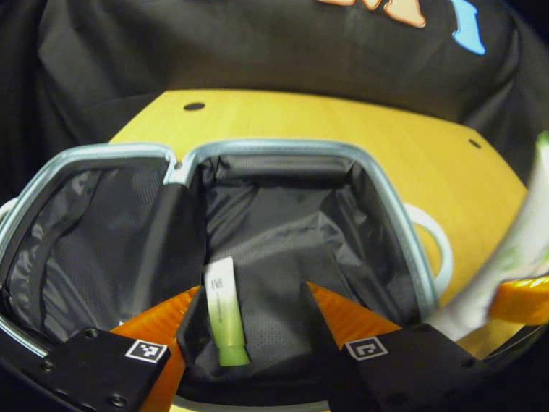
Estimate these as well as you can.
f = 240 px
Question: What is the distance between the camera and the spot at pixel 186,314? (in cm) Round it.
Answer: about 10 centimeters

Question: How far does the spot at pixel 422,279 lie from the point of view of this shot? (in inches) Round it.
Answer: about 6 inches

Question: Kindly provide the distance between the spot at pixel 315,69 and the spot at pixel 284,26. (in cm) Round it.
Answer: about 15 centimeters

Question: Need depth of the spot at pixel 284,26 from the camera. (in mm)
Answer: about 389 millimeters

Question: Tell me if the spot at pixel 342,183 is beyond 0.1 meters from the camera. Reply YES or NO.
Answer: YES

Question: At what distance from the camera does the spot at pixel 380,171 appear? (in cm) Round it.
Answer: about 25 centimeters

